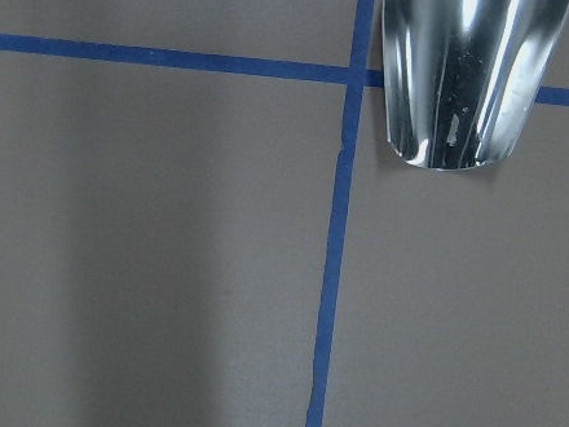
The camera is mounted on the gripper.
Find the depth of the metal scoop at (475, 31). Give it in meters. 0.320
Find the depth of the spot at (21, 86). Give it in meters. 0.356
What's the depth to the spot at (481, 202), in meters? 0.366
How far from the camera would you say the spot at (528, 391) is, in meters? 0.377
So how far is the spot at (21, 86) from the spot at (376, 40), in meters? 0.218
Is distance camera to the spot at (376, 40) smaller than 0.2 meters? nope
